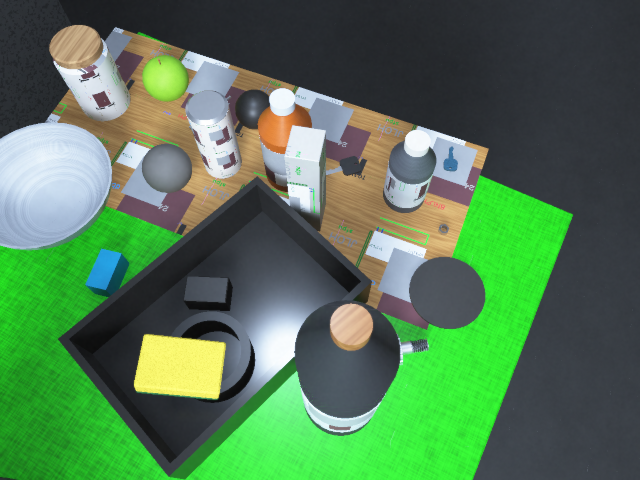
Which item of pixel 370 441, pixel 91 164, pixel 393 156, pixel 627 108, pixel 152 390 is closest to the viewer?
pixel 152 390

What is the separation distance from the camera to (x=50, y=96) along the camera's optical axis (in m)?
1.07

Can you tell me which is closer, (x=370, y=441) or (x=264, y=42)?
(x=370, y=441)

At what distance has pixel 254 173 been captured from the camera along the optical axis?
2.665 ft

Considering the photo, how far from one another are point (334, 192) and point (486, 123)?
1.07 m

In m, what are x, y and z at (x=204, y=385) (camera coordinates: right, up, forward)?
(-0.123, -0.155, 0.607)

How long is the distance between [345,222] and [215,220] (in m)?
0.18

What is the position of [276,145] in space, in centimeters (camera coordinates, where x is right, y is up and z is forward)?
(-5.3, 11.6, 69.7)

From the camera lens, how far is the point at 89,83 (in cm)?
77.0

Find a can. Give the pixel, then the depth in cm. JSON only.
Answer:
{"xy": [214, 133], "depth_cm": 70.7}

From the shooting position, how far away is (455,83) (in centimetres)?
177.5

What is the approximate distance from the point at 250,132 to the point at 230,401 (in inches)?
15.25

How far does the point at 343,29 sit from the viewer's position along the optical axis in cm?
187.0

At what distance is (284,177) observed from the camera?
0.76 meters

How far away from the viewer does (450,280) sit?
29.07 inches

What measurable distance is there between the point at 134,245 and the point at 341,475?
39.6cm

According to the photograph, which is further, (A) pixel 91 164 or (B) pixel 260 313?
(A) pixel 91 164

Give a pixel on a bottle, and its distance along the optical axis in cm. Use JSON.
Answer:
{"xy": [345, 364], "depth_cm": 42.3}

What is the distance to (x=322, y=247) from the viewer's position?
68.8 centimetres
